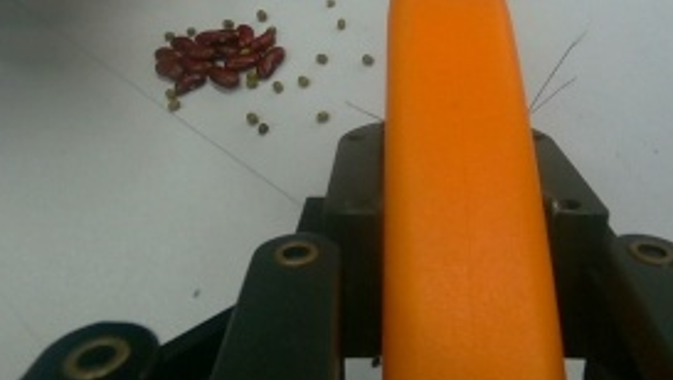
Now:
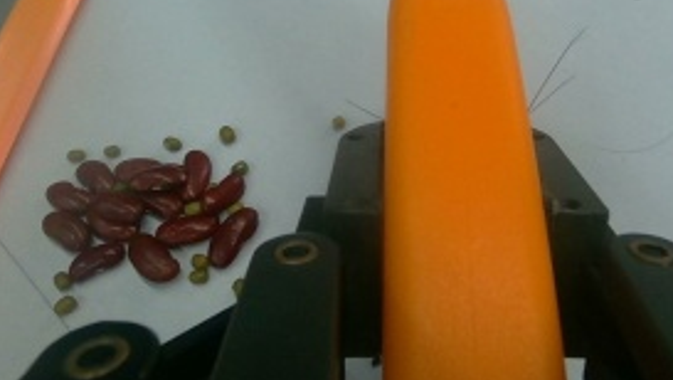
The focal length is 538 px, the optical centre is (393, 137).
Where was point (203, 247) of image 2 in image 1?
[252, 70]
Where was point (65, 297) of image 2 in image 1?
[173, 101]
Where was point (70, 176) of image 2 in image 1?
[167, 44]
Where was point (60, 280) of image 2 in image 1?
[169, 93]
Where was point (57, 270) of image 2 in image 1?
[167, 88]
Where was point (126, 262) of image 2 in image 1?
[208, 82]
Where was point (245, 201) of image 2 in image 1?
[276, 44]
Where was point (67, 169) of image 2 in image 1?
[164, 44]
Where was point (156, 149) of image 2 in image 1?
[218, 28]
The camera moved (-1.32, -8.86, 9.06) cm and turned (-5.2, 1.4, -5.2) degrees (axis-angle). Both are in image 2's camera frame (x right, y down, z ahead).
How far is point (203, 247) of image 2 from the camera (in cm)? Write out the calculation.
Match in image 1: (252, 70)
Lens distortion: small
With the camera's turn undone = (252, 70) rotated by (5.2, -1.4, 5.2) degrees = (244, 6)
Shift in y = 6 - 247 = -241 px
Pixels from centre = 6 - 137 = -131 px
Depth = (focal length * move down - pixels from centre * move ahead) / shift = (538 * (-8.86) - (-131) * 9.06) / (-241) = (-4766.68 - (-1186.86)) / (-241) = -3579.82 / (-241) = 14.9 cm
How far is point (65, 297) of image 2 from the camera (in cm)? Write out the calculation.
Match in image 1: (173, 101)
Lens distortion: small
With the camera's turn undone = (173, 101) rotated by (5.2, -1.4, 5.2) degrees = (161, 30)
Shift in y = 30 - 297 = -267 px
Pixels from centre = 30 - 137 = -107 px
Depth = (focal length * move down - pixels from centre * move ahead) / shift = (538 * (-8.86) - (-107) * 9.06) / (-267) = (-4766.68 - (-969.42)) / (-267) = -3797.26 / (-267) = 14.2 cm
